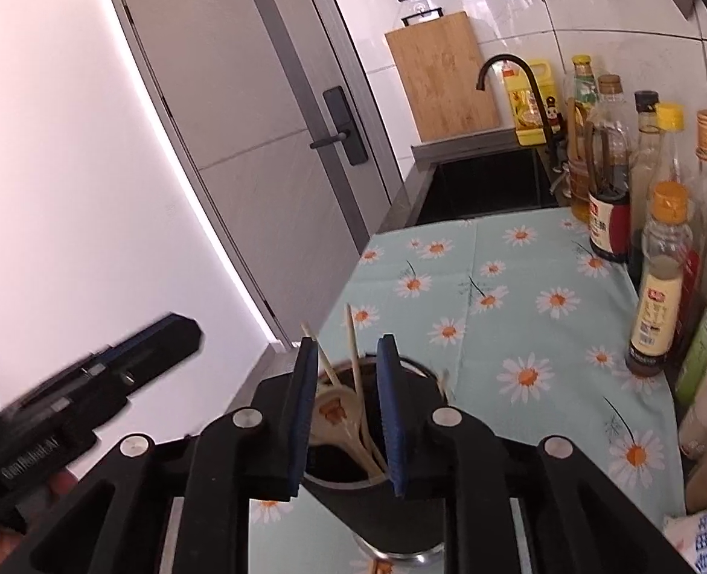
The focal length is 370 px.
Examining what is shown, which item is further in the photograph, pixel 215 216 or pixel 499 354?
pixel 215 216

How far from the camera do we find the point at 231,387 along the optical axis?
70.20 inches

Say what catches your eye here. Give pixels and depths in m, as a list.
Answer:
- bear-print spoon (331, 412): 0.252 m
- holder (384, 515): 0.193 m

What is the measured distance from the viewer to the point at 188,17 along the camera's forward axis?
1.03m

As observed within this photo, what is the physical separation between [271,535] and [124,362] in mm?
291

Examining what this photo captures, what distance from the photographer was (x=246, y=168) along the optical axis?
140.6 centimetres

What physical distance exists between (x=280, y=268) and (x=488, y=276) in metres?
1.28

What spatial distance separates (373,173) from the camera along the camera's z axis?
1.25 meters

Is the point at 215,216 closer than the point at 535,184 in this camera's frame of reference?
No

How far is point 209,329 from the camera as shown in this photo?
167.6 centimetres

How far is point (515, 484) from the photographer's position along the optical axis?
0.212 feet

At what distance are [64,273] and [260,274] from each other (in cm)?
92.6

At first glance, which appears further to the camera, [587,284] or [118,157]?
[118,157]

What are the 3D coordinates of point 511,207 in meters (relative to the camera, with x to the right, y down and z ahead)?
(0.478, -0.233, 1.028)

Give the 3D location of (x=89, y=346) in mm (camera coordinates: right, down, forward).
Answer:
(-995, 249, 1137)

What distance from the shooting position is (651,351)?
274 mm

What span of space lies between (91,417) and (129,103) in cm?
165.4

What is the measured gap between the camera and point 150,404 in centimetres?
135.1
